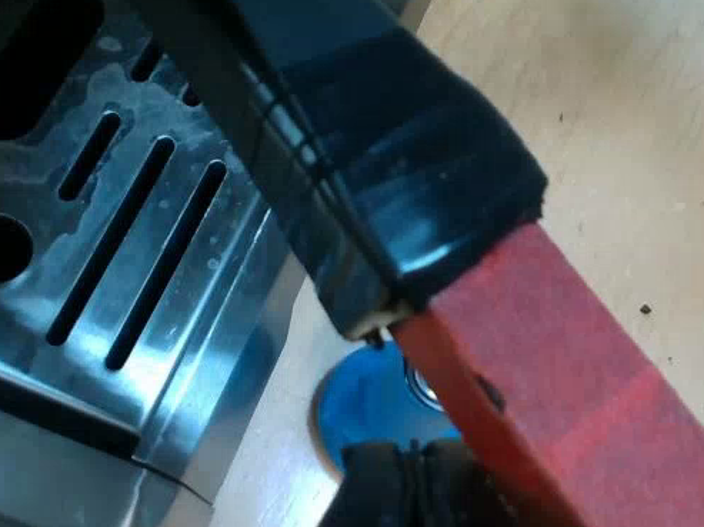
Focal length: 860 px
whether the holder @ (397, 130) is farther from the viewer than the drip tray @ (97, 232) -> no
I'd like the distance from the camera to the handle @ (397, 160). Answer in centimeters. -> about 10.0 cm
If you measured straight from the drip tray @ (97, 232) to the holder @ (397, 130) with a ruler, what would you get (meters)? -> about 0.153 m
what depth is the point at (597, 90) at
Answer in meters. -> about 0.361 m
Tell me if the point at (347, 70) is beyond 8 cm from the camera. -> yes
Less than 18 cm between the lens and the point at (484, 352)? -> yes
